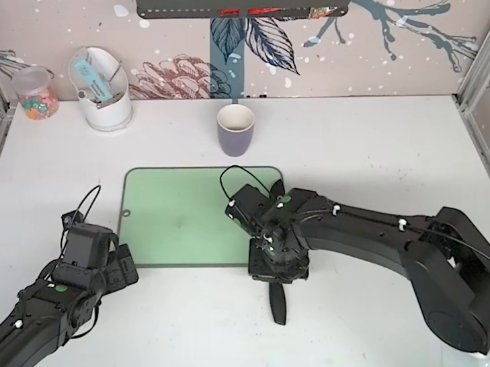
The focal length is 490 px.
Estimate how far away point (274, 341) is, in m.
0.86
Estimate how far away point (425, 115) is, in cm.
120.0
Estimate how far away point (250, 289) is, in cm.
90.7
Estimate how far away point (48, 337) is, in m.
0.58
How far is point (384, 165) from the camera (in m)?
1.10
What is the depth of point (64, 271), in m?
0.68
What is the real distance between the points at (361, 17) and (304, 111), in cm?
25.8
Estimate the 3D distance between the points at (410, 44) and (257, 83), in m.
0.38
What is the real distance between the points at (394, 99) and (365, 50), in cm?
16.3
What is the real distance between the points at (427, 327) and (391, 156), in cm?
62.5
